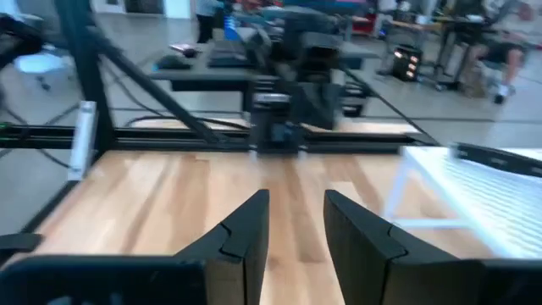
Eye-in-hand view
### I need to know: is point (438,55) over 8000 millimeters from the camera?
no

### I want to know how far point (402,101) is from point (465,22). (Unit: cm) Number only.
150.3

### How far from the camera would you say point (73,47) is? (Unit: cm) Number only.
46.6

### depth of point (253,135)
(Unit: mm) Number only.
597

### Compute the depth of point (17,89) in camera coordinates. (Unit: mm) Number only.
2944

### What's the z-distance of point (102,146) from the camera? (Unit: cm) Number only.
55.9

